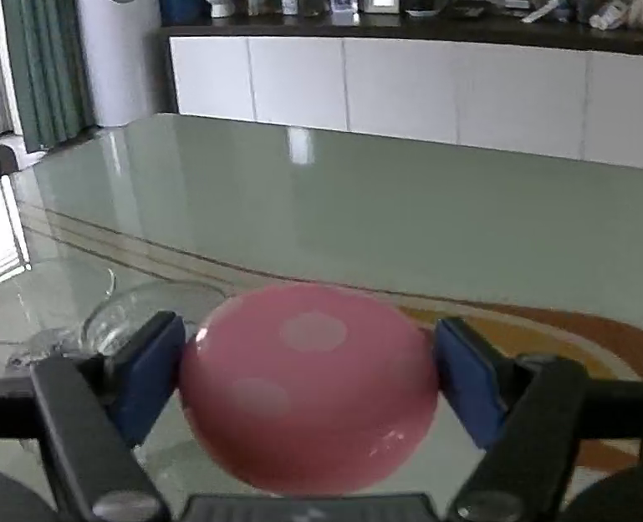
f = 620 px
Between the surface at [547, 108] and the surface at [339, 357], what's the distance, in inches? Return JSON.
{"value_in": 65.9}

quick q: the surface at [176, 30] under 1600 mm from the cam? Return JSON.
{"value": false}

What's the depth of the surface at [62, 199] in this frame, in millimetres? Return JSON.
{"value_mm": 718}

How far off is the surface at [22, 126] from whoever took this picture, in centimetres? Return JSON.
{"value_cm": 238.2}

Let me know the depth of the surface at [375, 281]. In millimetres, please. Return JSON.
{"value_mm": 498}

